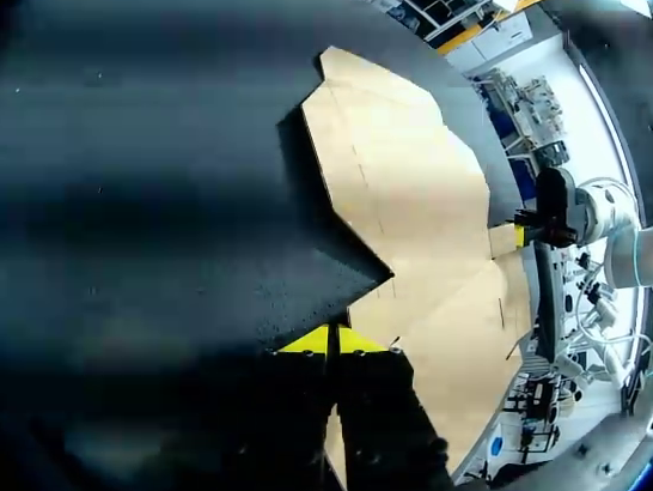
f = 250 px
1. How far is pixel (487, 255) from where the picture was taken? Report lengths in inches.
It's roughly 9.5 inches from the lens.
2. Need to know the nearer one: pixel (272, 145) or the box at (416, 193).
Pixel (272, 145).
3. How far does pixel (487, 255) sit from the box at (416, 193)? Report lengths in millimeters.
I get 140 millimeters.
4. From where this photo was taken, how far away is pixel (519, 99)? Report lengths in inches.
I'd say 114.1 inches.
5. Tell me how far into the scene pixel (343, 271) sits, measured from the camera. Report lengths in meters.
0.125 meters, roughly.
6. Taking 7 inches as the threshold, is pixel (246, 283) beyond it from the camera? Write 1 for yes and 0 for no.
0
